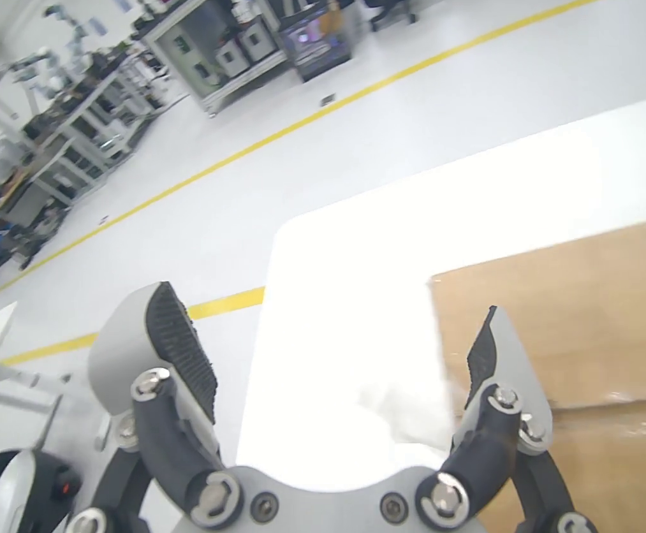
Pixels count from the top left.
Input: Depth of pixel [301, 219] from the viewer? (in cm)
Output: 66.0
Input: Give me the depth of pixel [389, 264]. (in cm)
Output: 49.0
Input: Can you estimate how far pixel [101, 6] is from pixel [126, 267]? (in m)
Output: 4.792
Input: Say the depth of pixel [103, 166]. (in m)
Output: 4.239
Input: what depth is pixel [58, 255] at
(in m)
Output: 3.478
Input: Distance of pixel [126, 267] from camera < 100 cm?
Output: no
